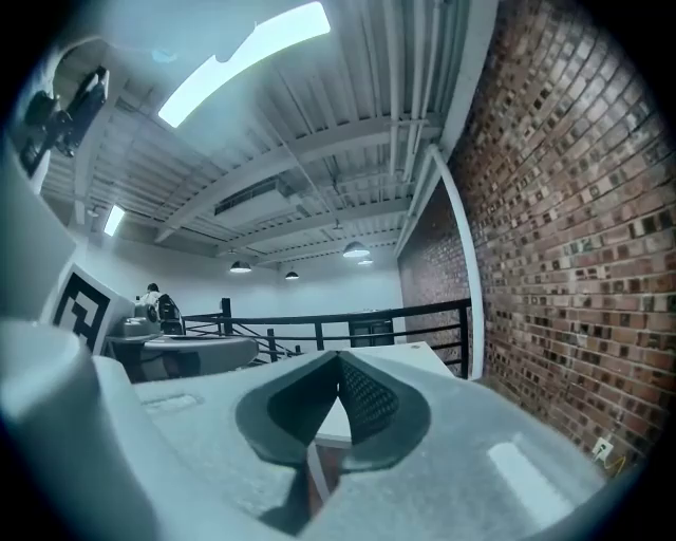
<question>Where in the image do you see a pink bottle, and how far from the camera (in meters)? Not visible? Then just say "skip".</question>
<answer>skip</answer>
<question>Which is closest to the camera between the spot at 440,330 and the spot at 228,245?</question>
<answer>The spot at 440,330.</answer>
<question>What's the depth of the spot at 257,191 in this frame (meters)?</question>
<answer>About 2.09 meters.</answer>
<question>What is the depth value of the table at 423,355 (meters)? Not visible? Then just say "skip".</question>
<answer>About 0.82 meters.</answer>
